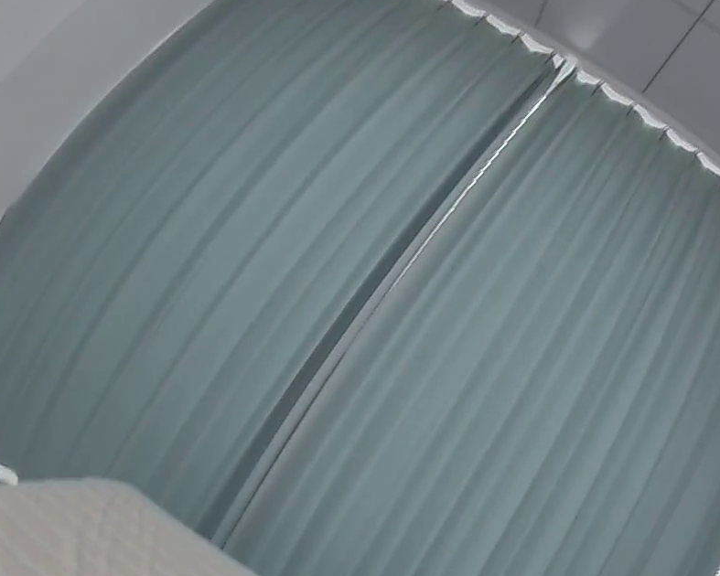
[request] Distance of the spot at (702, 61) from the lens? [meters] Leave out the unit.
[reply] 1.649
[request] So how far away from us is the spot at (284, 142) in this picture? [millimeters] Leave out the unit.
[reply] 1973
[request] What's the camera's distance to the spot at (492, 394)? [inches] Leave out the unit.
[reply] 61.4
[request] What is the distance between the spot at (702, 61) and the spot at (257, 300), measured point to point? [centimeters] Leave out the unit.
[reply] 201.1
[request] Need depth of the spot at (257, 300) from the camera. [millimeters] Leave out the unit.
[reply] 1735
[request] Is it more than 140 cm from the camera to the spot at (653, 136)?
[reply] yes
